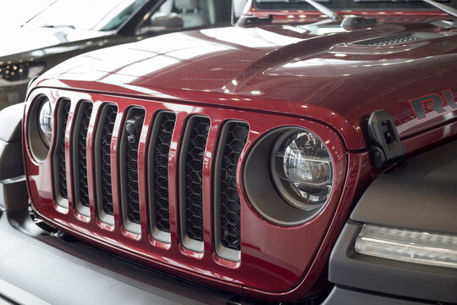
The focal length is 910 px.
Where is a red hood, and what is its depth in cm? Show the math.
Position in the image: (282, 74)
Opposite edges: (52, 70), (454, 77)
Span in pixels = sqrt((454 - 52)**2 + (77 - 70)**2) = 402 px
True span ~ 100.9 cm
Distance = focal length * true span / span in pixels = 910 * 100.9 / 402 = 228.4 cm
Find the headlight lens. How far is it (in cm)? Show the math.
Position in the image: (302, 169)
Opposite edges: (292, 130), (311, 210)
Span in pixels = sqrt((311 - 292)**2 + (210 - 130)**2) = 82 px
True span ~ 18.8 cm
Distance = focal length * true span / span in pixels = 910 * 18.8 / 82 = 208.6 cm
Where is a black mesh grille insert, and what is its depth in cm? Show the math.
Position in the image: (229, 183)
Opposite edges: (228, 247), (233, 122)
Span in pixels = sqrt((233 - 228)**2 + (247 - 122)**2) = 125 px
True span ~ 30.0 cm
Distance = focal length * true span / span in pixels = 910 * 30.0 / 125 = 218.4 cm
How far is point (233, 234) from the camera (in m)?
2.204
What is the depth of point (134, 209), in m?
2.401
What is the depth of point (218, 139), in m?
2.134
